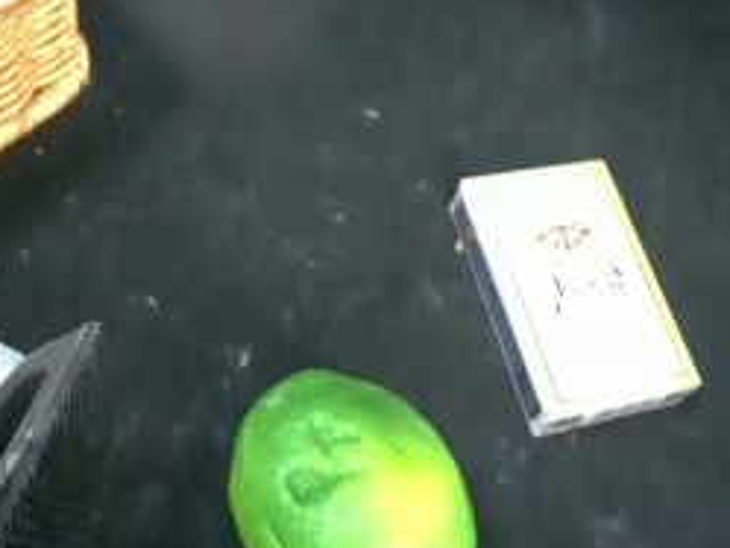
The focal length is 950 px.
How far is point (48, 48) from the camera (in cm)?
31.2
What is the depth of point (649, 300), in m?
0.35
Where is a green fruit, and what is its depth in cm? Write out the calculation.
Pixel: (353, 511)
Edges: (233, 506), (470, 506)
Apparent size = 470 - 233 = 237 px
Physical size ≈ 6.5 cm
Distance = focal length × physical size / apparent size = 950 × 6.5 / 237 = 26.1 cm
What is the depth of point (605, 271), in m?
0.35
